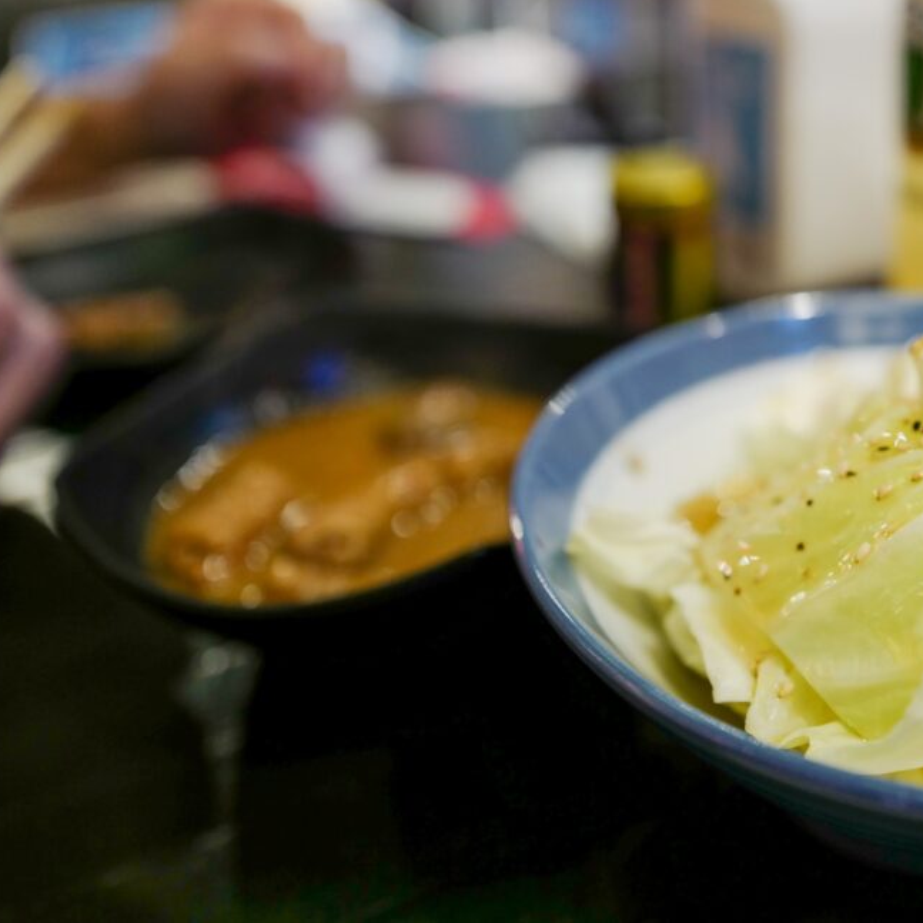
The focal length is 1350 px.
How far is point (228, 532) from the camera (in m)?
0.311
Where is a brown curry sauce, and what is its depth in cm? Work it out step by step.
Pixel: (341, 495)
Edge pixels: (149, 559), (525, 437)
Apparent size = √((525 - 149)² + (559 - 437)²) = 395 px
Real size ≈ 9.7 cm
Distance = focal length × real size / apparent size = 1350 × 9.7 / 395 = 33.2 cm
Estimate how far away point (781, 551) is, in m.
0.232
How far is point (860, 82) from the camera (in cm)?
41.6
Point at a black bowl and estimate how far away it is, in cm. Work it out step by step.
Pixel: (280, 387)
Edge pixels: (73, 541), (616, 334)
Apparent size = √((616 - 73)² + (541 - 334)²) = 581 px
Real size ≈ 15.5 cm
Distance = focal length × real size / apparent size = 1350 × 15.5 / 581 = 36.0 cm
